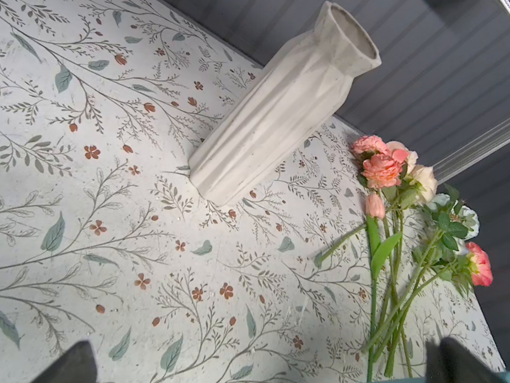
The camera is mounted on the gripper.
**Leave the leftmost of the two items and take the other. Which one gets taken, the peach rose @ (383, 170) or the white vase?**
The peach rose

**If this photo were flipped upside down, would the white vase appear above the peach rose @ (383, 170)?**
No

**If pixel rows were numbered from the bottom of the photo upward, which of the peach rose @ (383, 170) or the white vase would sit on a higher-numbered row?**
The white vase

**If the wrist rolled 180 degrees so the camera is upside down, would the peach rose @ (383, 170) show up to the left or right of the white vase?**
Left

